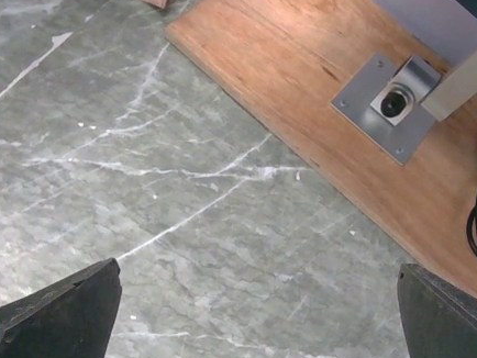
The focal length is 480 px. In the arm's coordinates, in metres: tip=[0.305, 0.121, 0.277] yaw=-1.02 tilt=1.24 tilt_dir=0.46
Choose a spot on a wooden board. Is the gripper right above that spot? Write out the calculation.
Wooden board: pixel (284, 33)
Spot straight below the gripper: (185, 344)
Gap right in the image ≈ 0.082 m
Gap up in the image ≈ 0.323 m
Image right, in the arm's axes = (cos(yaw), sin(yaw)) = (cos(-1.02), sin(-1.02)) = (0.523, -0.852)
Image up, in the arm's axes = (-sin(yaw), cos(yaw)) = (0.852, 0.523)
Move = gap right × image right + gap up × image up = 0.082 × (0.523, -0.852) + 0.323 × (0.852, 0.523) = (0.318, 0.099) m
Goal = tip + move = (0.305, 0.121) + (0.318, 0.099) = (0.623, 0.220) m
Length of the move = √(0.318² + 0.099²) = 0.333 m
Lined up (within 0.02 m)? 0.333 ≥ 0.02, so no
